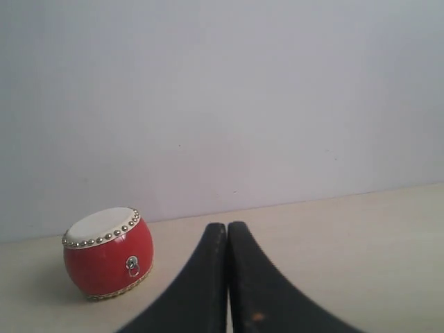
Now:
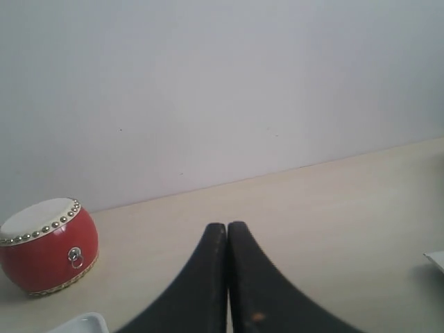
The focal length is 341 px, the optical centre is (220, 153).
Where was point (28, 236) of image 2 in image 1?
[92, 242]
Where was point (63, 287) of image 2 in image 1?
[119, 293]
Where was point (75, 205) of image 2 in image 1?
[136, 215]
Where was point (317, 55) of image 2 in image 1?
[383, 78]
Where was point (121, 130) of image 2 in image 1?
[180, 145]
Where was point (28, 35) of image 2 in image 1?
[105, 56]
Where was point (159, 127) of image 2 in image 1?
[217, 145]
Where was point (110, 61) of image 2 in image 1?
[175, 81]
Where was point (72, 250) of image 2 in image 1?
[130, 259]
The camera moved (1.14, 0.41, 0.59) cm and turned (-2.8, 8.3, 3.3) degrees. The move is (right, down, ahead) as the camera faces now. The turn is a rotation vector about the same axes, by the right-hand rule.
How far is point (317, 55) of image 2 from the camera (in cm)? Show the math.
Same point in image 1: (383, 78)
Lens distortion: small
With the camera's turn undone = (383, 78) rotated by (2.8, -8.3, -3.3) degrees = (323, 57)
Disparity in x = 323 - 317 = 6 px, too small to triangulate
Estimated depth ≈ 62.0 cm
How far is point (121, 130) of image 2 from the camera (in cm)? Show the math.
Same point in image 1: (180, 145)
Lens distortion: small
With the camera's turn undone = (180, 145) rotated by (2.8, -8.3, -3.3) degrees = (128, 132)
Disparity in x = 128 - 121 = 7 px, too small to triangulate
Estimated depth ≈ 66.1 cm
